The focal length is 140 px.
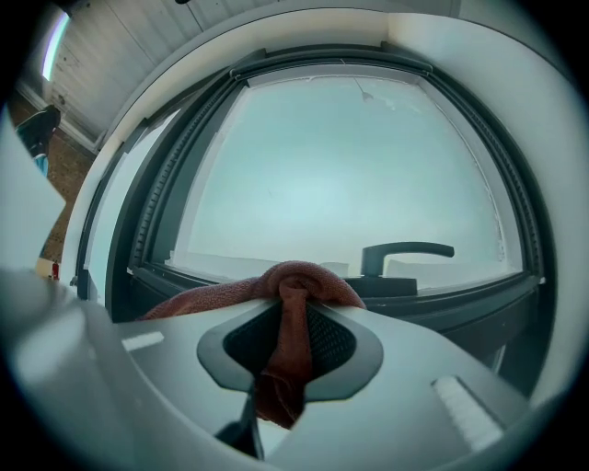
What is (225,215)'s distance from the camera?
25.3cm

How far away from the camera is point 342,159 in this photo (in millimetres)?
238

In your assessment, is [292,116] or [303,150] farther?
[292,116]

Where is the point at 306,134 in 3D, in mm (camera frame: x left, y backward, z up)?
(-28, -276, 219)

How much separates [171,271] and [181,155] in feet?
0.896

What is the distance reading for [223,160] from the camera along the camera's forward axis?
30.6 centimetres

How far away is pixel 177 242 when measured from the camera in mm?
263

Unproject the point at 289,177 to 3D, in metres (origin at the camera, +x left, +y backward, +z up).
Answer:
(0.008, -0.248, 0.102)

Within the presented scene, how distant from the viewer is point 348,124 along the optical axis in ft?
0.867

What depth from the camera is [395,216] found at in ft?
0.625

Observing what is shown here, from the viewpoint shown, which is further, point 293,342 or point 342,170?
point 342,170

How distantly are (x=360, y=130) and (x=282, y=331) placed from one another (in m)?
0.379

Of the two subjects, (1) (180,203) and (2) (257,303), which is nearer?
(2) (257,303)

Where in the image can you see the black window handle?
[406, 248]

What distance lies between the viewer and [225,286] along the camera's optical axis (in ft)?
0.342

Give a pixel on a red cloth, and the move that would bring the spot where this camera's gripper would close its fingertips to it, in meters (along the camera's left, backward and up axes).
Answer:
[287, 304], offset (-0.002, 0.011, -0.001)

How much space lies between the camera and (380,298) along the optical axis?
12.8cm

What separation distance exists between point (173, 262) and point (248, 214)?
0.685 ft

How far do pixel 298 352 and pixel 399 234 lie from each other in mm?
205
